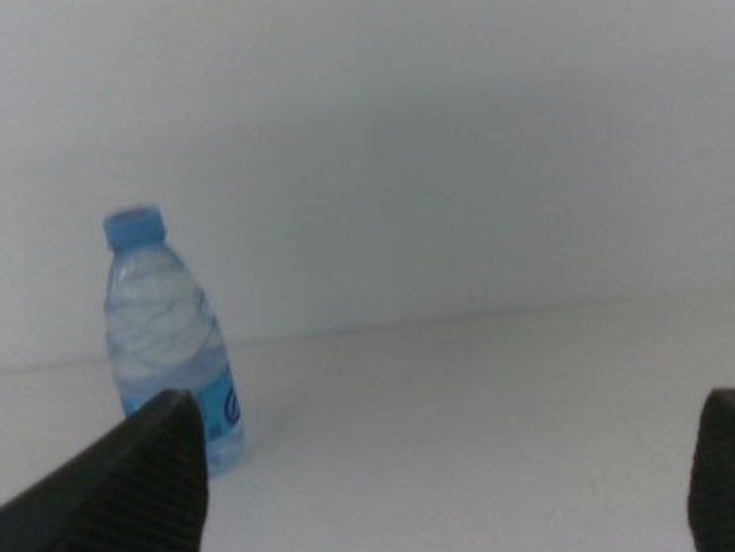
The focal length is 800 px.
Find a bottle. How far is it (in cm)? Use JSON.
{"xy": [168, 342], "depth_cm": 46.4}
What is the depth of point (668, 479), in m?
0.427
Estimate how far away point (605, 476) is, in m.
0.436
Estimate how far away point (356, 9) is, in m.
0.576
